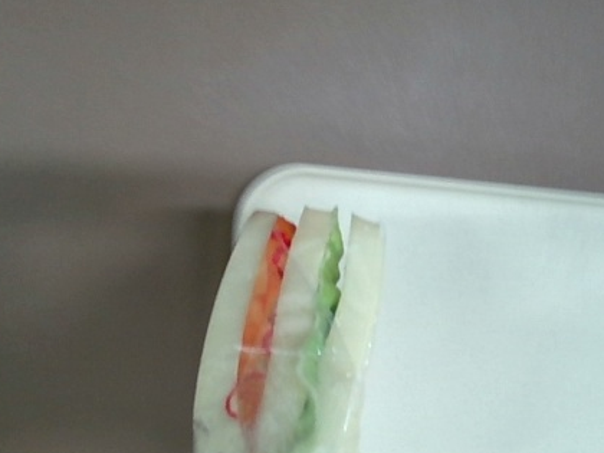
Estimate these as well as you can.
> Could you check if point (38,368) is closer to the camera than 10 cm? (Y/N)
N
> which is nearer, the sandwich at (291,355) or the tray at (577,355)
The sandwich, I think.
> Tell me how far into the scene point (355,48) sits, measured from the camera.
Close to 30.1 cm.
> What's the z-distance of point (56,179) from the camera?
The camera is 30.1 cm from point (56,179).
> What's the depth to point (88,378)?
Maybe 31.9 cm.
> How far apart are the tray at (577,355) and the sandwich at (291,355) in real space, point to point?
Approximately 26.7 cm.
> Tell me if point (23,344) is beyond 10 cm from the camera. (Y/N)
Y
